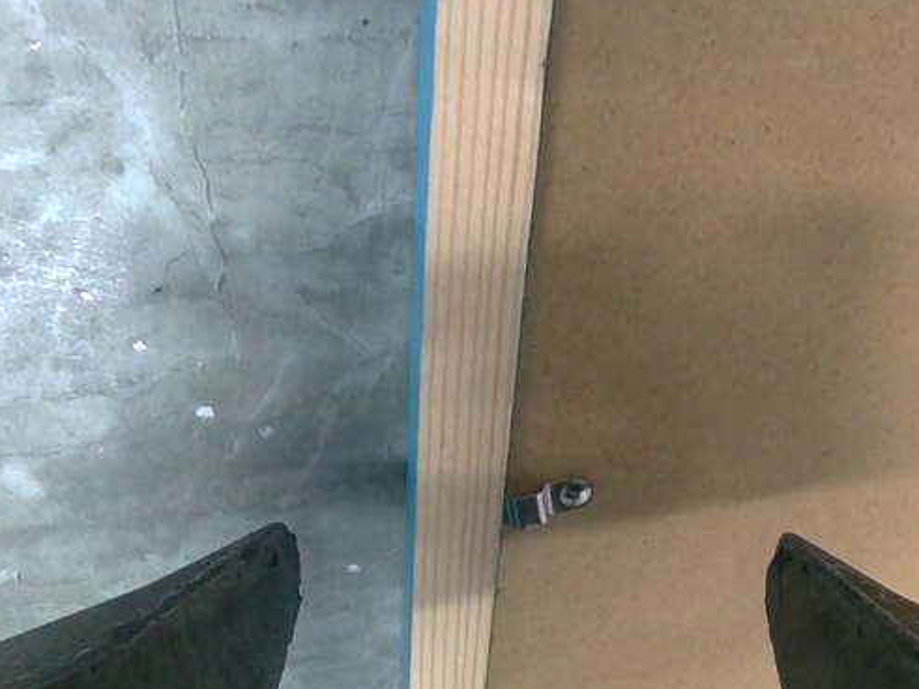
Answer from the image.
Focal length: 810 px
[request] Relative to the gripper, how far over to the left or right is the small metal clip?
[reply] About 0.6 centimeters right.
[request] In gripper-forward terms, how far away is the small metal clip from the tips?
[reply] Still 1.5 centimeters.
